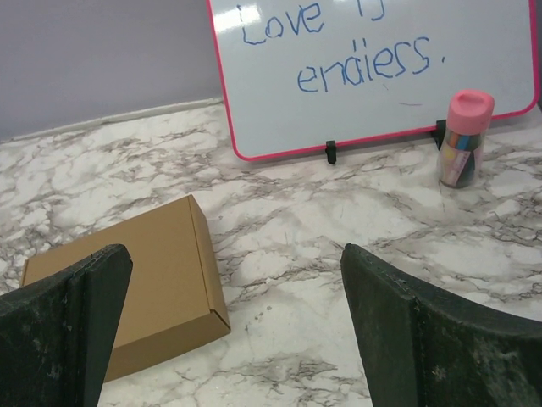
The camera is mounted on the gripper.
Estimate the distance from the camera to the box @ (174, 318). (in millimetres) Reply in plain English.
The camera is separated from the box by 398 mm.
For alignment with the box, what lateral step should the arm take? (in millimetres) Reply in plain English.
Laterally, the box lies away from the gripper tips by 74 mm to the left.
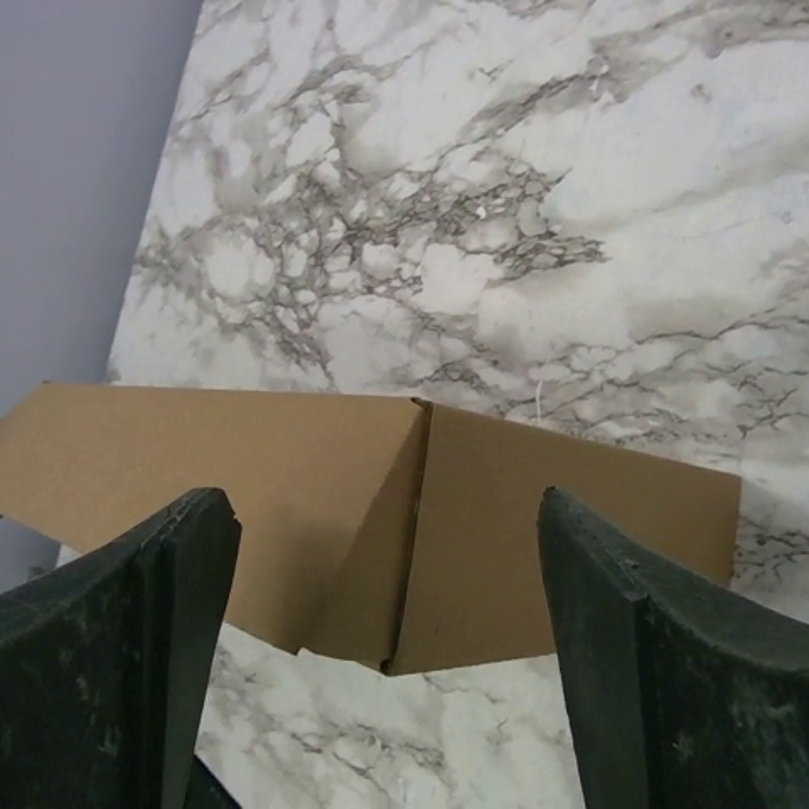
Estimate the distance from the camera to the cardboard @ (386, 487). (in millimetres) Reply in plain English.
The camera is separated from the cardboard by 158 mm.
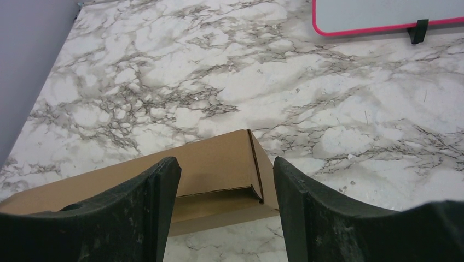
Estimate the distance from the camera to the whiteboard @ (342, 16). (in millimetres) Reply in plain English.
The camera is separated from the whiteboard by 372 mm.
